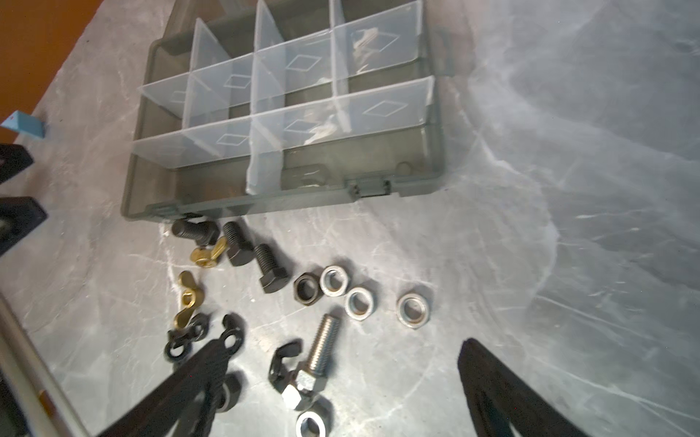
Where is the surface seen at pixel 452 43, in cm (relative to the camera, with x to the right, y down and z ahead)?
(10.5, -15.1, 23.5)

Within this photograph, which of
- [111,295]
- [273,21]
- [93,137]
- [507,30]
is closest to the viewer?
[507,30]

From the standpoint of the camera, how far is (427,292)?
195 millimetres

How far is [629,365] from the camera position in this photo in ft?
0.51

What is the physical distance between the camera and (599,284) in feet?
0.55

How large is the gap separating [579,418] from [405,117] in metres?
0.23

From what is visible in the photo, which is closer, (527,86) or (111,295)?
(527,86)

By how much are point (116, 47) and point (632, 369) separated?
0.68m

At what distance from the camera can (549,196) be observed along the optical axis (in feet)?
0.61

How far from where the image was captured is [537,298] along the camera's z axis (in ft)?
0.57

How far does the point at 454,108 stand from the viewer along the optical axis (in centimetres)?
22.1

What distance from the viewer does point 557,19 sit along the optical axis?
0.21 metres

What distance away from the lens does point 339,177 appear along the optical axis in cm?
23.5

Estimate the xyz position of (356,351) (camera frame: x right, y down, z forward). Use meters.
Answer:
(0.012, 0.107, 0.200)

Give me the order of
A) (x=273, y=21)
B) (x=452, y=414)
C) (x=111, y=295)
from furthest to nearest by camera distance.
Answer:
(x=111, y=295), (x=273, y=21), (x=452, y=414)

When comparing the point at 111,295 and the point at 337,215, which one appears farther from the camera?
the point at 111,295

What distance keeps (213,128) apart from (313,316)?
178 mm

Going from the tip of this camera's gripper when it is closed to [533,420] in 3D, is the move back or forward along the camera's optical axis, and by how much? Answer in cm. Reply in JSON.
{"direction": "back", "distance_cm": 3.5}

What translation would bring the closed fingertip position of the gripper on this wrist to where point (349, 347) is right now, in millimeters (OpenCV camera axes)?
(7, 54, 108)

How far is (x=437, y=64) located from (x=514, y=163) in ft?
0.37

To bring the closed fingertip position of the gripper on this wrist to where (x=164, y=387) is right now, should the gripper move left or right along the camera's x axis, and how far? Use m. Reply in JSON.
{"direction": "left", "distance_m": 0.049}

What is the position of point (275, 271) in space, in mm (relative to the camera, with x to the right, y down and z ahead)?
(-58, 48, 213)

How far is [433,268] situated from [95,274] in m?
0.39

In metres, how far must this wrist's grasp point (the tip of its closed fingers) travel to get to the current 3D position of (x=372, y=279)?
0.12

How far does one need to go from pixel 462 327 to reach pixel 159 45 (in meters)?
0.41

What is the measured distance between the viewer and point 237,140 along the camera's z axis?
0.770ft
